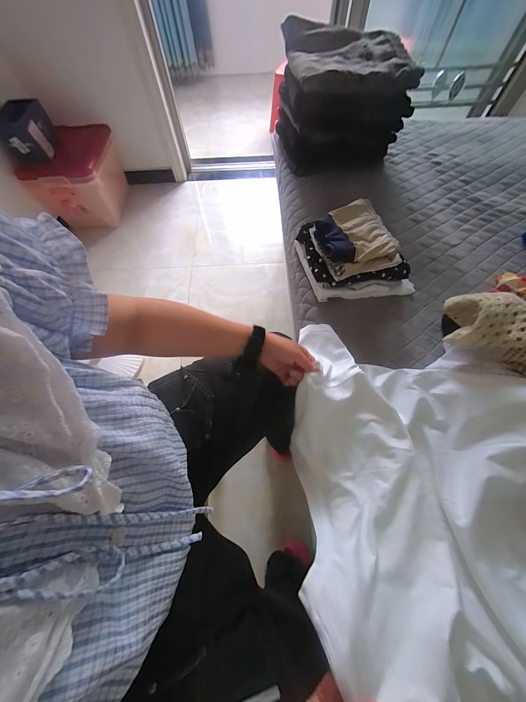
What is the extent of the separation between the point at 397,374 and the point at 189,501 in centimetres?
44.2

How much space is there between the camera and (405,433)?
0.422 meters

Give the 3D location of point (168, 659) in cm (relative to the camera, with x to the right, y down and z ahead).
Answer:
(-11.1, 35.9, 27.9)

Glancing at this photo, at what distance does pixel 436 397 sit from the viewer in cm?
47.1

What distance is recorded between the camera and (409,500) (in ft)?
1.241

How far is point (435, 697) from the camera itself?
26.0 cm

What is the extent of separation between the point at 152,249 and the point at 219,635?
5.225 feet

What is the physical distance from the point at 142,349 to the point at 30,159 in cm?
164.9

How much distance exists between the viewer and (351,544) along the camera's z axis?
347mm

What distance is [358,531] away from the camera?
361 millimetres

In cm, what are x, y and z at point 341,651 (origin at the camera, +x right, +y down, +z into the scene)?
(8.4, 32.0, 25.5)

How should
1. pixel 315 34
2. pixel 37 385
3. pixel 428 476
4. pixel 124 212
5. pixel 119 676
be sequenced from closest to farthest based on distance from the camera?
1. pixel 37 385
2. pixel 119 676
3. pixel 428 476
4. pixel 315 34
5. pixel 124 212

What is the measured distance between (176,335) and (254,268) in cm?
105.7

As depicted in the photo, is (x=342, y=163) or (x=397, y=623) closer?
(x=397, y=623)

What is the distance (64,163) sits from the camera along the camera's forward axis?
1291 millimetres

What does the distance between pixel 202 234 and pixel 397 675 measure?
1.643 m

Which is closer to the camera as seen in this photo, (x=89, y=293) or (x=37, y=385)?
(x=37, y=385)

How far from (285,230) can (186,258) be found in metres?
0.837

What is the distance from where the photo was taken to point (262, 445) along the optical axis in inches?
36.88

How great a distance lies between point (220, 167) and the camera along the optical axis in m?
1.779

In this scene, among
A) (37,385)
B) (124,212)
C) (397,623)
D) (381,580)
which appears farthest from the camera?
(124,212)

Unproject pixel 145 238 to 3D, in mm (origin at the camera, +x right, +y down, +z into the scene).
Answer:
(-742, -708, 1508)

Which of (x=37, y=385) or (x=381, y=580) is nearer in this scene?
(x=37, y=385)
